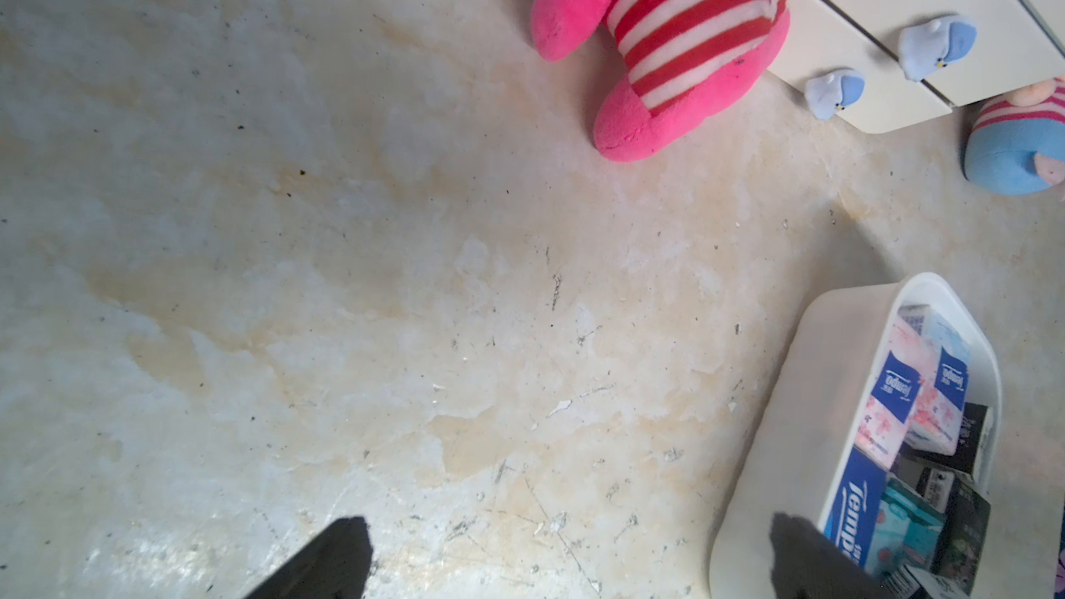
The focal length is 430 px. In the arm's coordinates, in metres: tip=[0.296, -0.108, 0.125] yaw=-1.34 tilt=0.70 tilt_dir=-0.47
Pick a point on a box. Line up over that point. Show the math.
Box: pixel (932, 596)
Spot straight below the gripper: (460, 425)
Gap right in the image: about 0.225 m
Gap up in the image: about -0.090 m
Image right, in the arm's axes = (cos(yaw), sin(yaw)) = (cos(-1.34), sin(-1.34)) = (0.229, -0.973)
Image up, in the arm's axes = (-sin(yaw), cos(yaw)) = (0.973, 0.229)
Move = gap right * image right + gap up * image up = 0.225 * (0.229, -0.973) + (-0.090) * (0.973, 0.229) = (-0.036, -0.240) m
New position = tip + move = (0.296, -0.108) + (-0.036, -0.240) = (0.260, -0.348) m
Length of the move = sqrt((-0.036)^2 + (-0.240)^2) = 0.243 m
Lined up already (within 0.02 m)? 0.243 >= 0.02, so no
